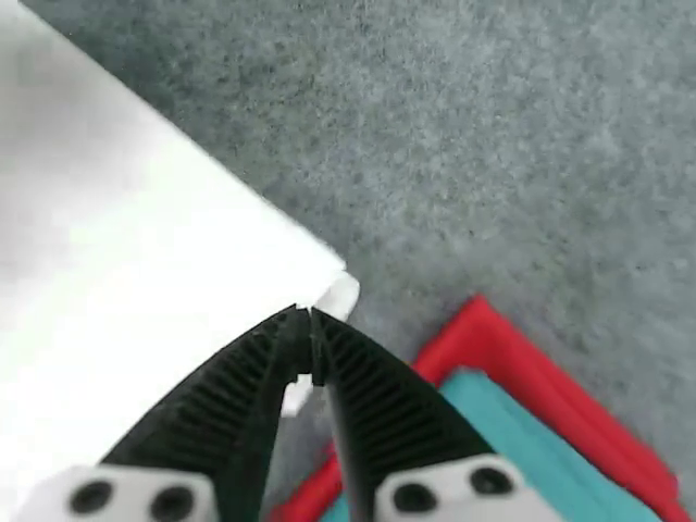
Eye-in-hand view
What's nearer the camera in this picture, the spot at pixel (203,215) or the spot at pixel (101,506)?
spot at pixel (101,506)
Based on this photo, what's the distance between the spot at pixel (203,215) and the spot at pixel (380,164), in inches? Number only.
2.6
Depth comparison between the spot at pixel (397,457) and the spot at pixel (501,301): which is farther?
spot at pixel (501,301)
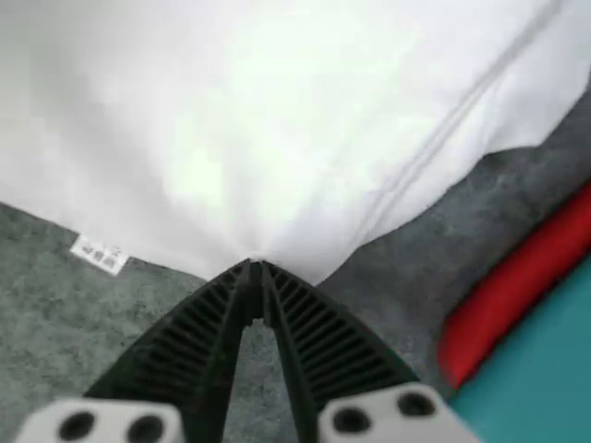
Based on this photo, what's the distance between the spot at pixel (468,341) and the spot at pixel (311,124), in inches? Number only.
3.4
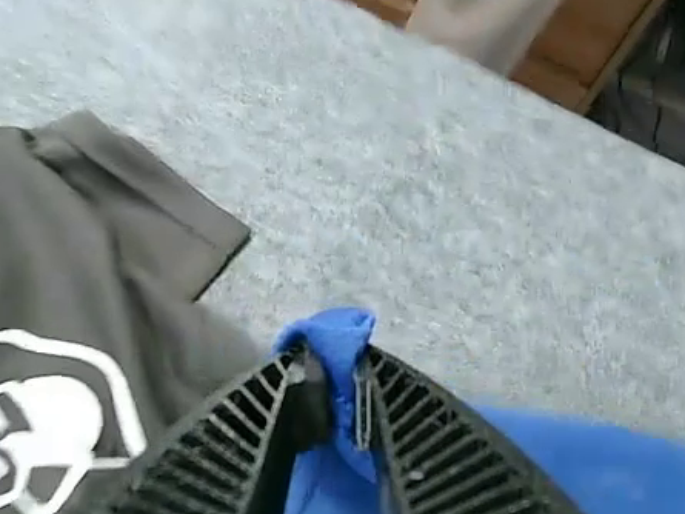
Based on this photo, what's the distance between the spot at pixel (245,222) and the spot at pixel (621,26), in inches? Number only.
24.9
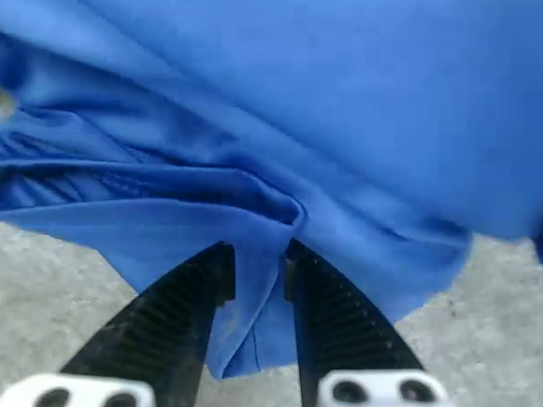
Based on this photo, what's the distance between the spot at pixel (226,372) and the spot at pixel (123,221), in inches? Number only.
2.9
